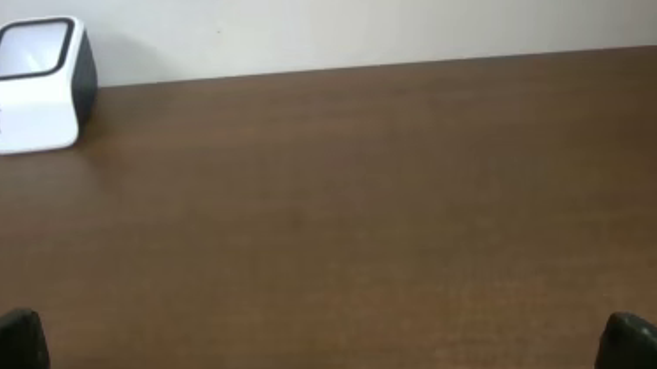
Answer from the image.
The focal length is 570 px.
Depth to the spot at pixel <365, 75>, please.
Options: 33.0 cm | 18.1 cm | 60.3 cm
60.3 cm
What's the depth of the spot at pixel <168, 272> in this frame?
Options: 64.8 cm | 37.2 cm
37.2 cm
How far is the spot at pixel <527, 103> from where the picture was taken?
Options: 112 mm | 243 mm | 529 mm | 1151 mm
529 mm
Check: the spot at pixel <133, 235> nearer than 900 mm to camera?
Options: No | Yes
Yes
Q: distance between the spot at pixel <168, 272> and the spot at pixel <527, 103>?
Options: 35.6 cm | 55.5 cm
35.6 cm
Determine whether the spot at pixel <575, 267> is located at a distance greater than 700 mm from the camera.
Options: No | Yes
No
